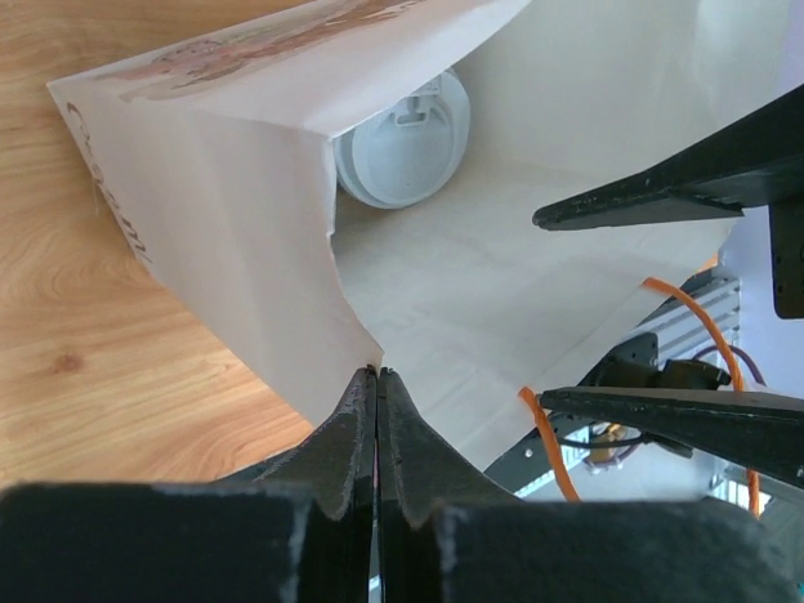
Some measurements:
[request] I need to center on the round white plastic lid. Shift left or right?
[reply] right
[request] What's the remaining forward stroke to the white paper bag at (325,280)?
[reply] 1.6cm
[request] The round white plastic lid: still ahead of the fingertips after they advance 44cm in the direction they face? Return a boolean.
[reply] false
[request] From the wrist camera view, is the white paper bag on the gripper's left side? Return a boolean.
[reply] true
